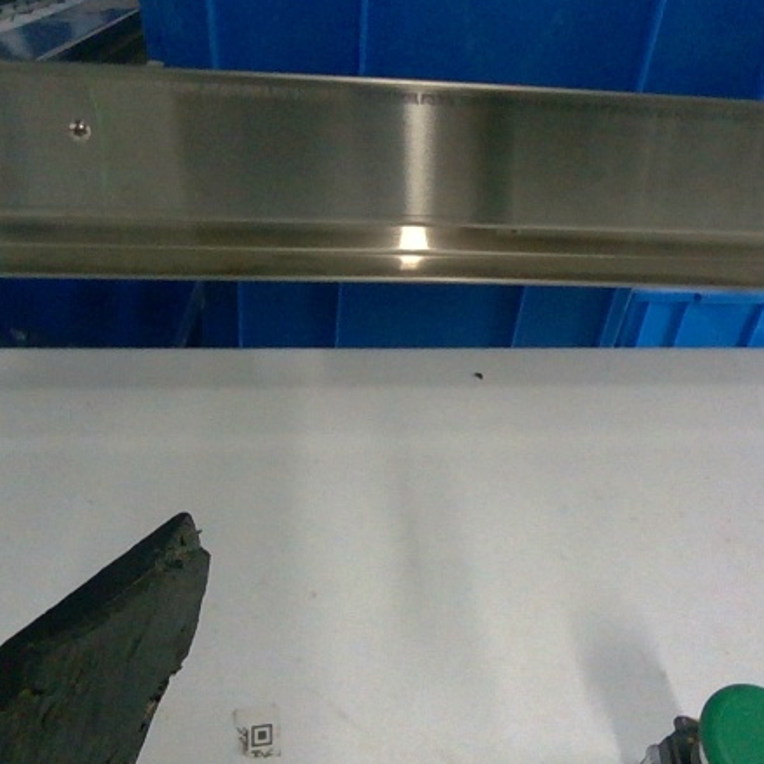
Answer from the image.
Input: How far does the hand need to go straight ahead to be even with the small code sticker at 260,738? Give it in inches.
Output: 3.4
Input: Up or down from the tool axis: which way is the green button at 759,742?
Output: down
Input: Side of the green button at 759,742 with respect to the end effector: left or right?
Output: right
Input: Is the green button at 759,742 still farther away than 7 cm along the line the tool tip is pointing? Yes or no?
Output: no
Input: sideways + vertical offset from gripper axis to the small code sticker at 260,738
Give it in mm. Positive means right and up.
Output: (-73, -182)
